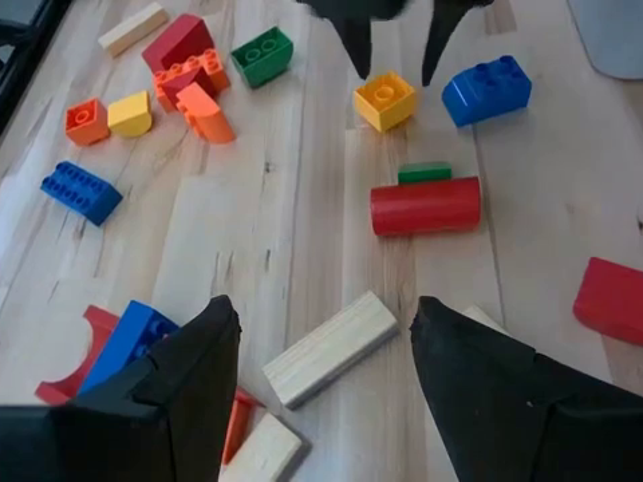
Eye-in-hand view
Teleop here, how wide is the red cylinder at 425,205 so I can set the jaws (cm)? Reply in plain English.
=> The width across the red cylinder at 425,205 works out to 3.0 centimeters.
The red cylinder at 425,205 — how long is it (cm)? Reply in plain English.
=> In real life, the red cylinder at 425,205 is about 6.2 centimeters long.
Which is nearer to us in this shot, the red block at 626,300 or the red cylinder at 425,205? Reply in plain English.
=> Of the red block at 626,300 and the red cylinder at 425,205, the lower depth value goes to the red block.
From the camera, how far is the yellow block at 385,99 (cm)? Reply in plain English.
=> The yellow block at 385,99 sits 30.4 centimeters from the camera.
